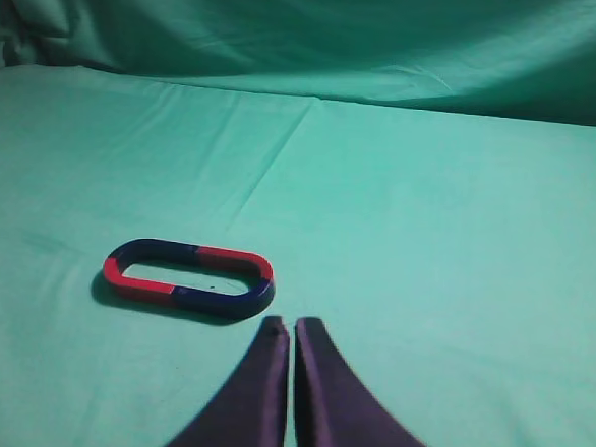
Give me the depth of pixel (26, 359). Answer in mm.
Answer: From the lens, pixel (26, 359) is about 415 mm away.
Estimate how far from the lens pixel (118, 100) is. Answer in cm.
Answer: Measured from the camera, pixel (118, 100) is 79.3 cm away.
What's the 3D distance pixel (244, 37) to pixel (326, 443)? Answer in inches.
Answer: Pixel (244, 37) and pixel (326, 443) are 29.6 in apart.
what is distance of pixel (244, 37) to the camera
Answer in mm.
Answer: Seen from the camera, pixel (244, 37) lies at a depth of 746 mm.
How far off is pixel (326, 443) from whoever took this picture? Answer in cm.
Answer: Pixel (326, 443) is at a depth of 6.7 cm.
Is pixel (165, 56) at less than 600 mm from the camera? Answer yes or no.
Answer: no
